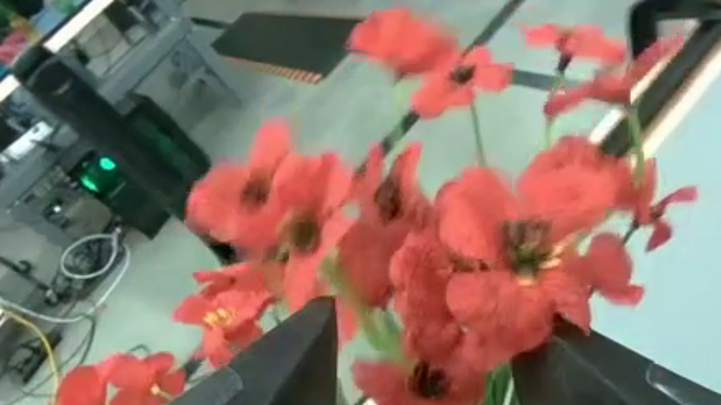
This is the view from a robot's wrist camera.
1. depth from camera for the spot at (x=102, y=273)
About 2589 mm.
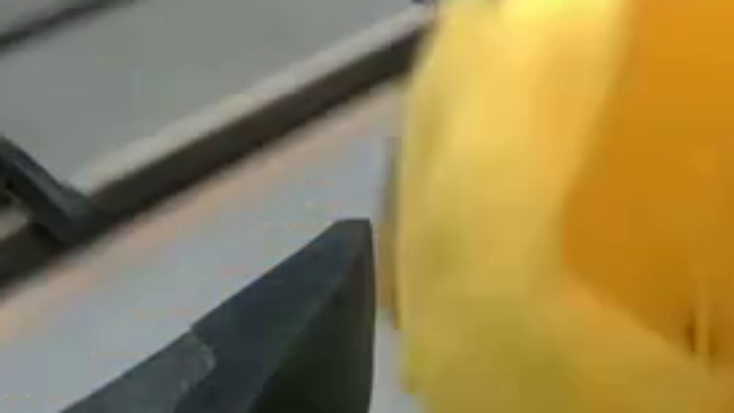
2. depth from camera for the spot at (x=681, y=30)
About 66 mm.
